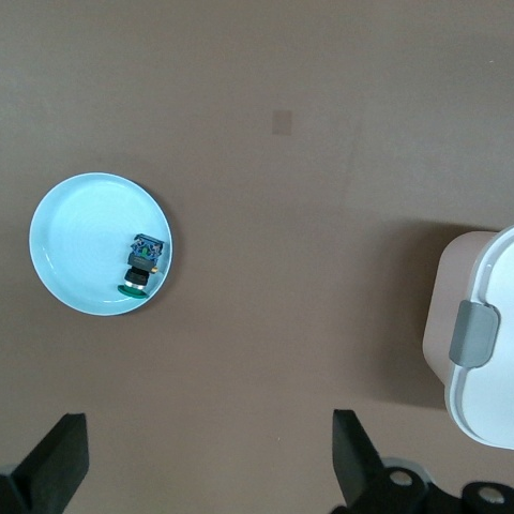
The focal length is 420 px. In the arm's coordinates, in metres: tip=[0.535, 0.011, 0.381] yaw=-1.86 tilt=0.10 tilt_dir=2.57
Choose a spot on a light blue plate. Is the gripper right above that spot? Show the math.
Light blue plate: at (87, 222)
Where the gripper would land: (239, 255)
Gap right in the image ≈ -0.196 m
Gap up in the image ≈ 0.048 m
Image right, in the arm's axes = (cos(yaw), sin(yaw)) = (cos(-1.86), sin(-1.86)) = (-0.285, -0.958)
Image up, in the arm's axes = (-sin(yaw), cos(yaw)) = (0.958, -0.285)
Move = gap right × image right + gap up × image up = -0.196 × (-0.285, -0.958) + 0.048 × (0.958, -0.285) = (0.102, 0.174) m
Target = tip + move = (0.535, 0.011) + (0.102, 0.174) = (0.637, 0.185) m
Distance to move = √(0.102² + 0.174²) = 0.202 m
Lined up (within 0.02 m)? 0.202 ≥ 0.02, so no
